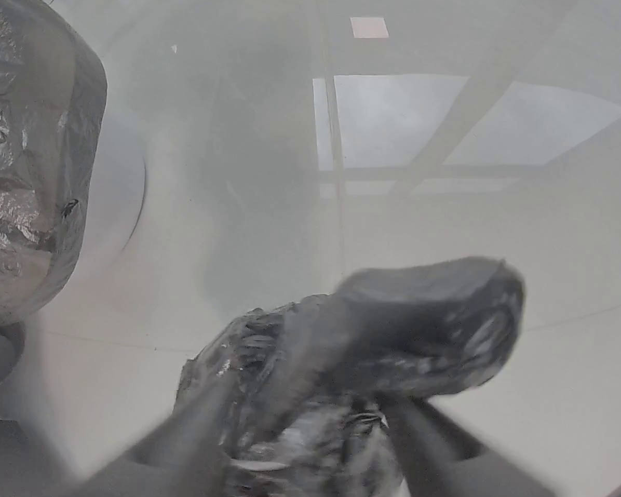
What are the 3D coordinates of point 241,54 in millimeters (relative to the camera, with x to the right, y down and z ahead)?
(-71, -203, 238)

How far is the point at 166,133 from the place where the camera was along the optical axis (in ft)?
0.775

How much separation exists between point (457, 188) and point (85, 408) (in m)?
0.439

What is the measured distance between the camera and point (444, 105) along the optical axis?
0.725 ft

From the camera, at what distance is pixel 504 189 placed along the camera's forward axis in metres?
0.222

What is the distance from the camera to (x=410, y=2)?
0.249 meters

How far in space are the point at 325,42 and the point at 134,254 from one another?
0.284 meters

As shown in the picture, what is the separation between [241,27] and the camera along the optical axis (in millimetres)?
241

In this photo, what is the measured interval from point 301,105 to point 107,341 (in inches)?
11.73

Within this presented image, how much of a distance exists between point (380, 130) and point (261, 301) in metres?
0.177

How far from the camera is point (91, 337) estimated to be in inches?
8.79

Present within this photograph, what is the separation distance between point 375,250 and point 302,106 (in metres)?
0.144

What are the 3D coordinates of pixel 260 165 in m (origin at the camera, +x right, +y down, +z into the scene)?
(-0.043, -0.071, 0.225)

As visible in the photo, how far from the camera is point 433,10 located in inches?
9.95

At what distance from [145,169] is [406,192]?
0.803 ft

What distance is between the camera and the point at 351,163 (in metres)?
0.219

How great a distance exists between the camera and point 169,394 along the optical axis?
0.213m

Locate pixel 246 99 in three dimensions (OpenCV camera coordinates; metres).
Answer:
(-0.060, -0.142, 0.232)
